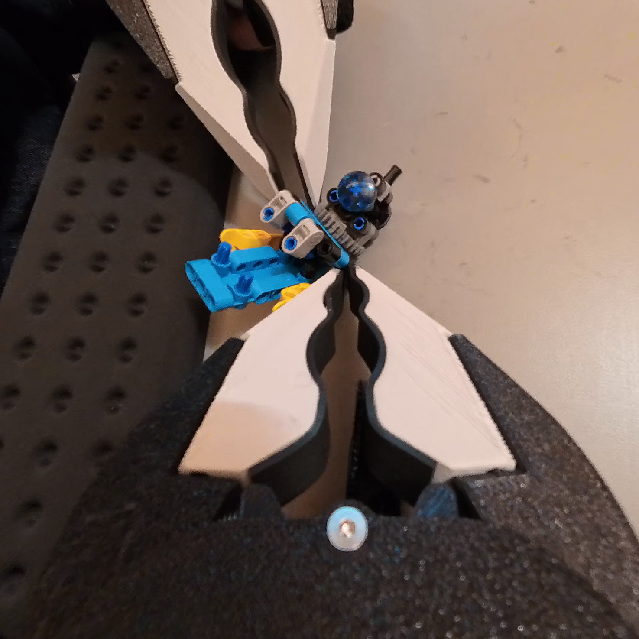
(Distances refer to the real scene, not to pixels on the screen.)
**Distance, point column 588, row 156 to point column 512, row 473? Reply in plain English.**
They're about 6.6 inches apart.

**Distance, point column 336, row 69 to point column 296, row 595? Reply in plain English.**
They're about 9.8 inches apart.

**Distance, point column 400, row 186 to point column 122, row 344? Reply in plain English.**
They're about 6.0 inches apart.

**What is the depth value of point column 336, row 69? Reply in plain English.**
That's 8.2 inches.

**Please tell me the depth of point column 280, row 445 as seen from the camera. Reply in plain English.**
2.7 inches, roughly.

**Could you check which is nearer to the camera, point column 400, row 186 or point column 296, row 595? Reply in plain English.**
Point column 296, row 595 is the nearer one.

